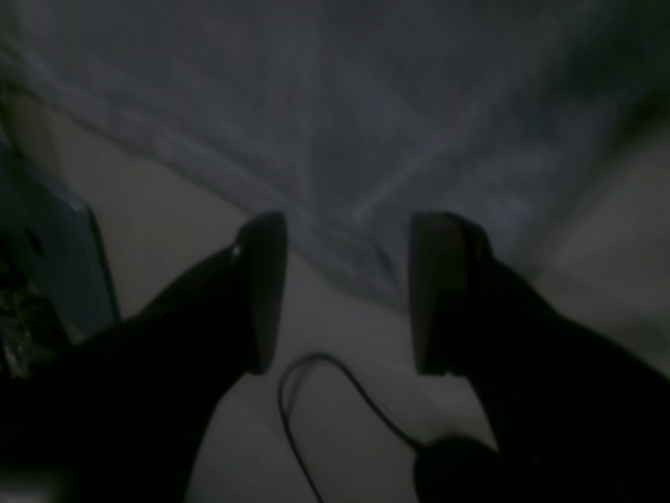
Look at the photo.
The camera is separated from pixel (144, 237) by 325 mm.
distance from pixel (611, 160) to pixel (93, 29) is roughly 299 mm
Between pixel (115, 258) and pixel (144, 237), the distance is 90 mm.
